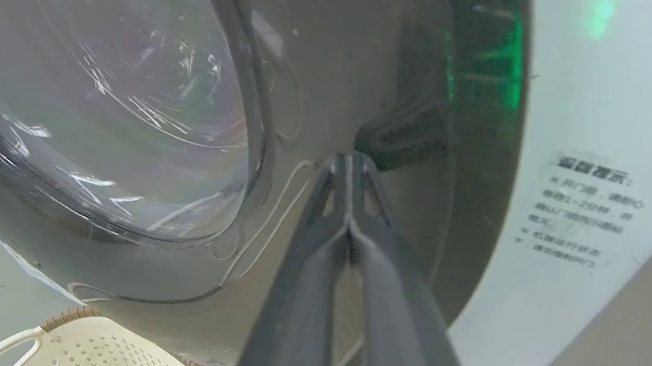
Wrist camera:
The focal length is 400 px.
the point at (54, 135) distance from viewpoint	0.32 m
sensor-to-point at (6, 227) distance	0.32 m
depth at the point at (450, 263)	0.14 m
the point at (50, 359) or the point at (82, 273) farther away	The point at (50, 359)
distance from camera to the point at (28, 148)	0.31 m
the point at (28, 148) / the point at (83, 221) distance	0.08 m
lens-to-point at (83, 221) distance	0.30 m
